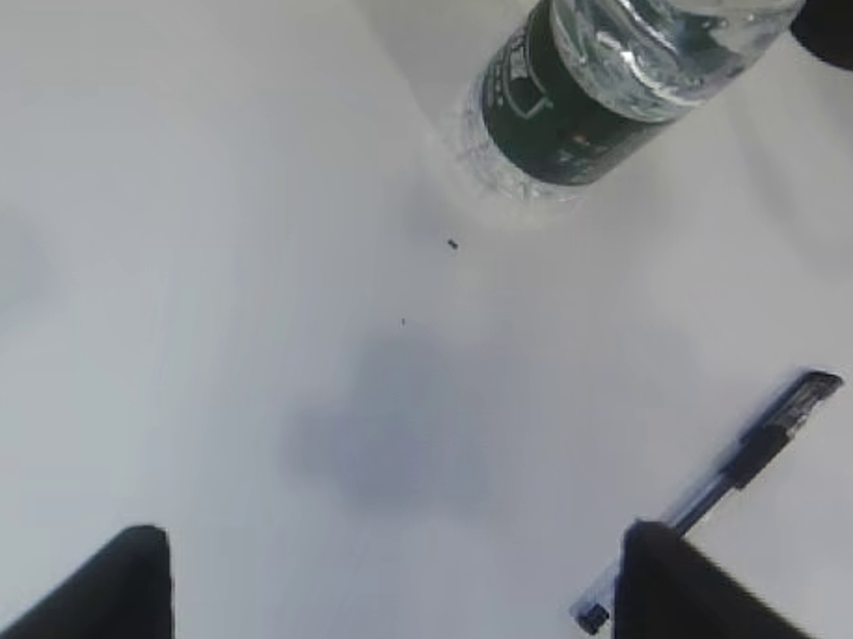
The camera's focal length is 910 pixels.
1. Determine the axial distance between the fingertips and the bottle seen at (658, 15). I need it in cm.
roughly 15.9 cm
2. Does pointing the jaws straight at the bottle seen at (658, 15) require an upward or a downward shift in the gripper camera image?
up
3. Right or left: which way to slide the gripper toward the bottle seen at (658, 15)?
right
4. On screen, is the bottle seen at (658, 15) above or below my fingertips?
above
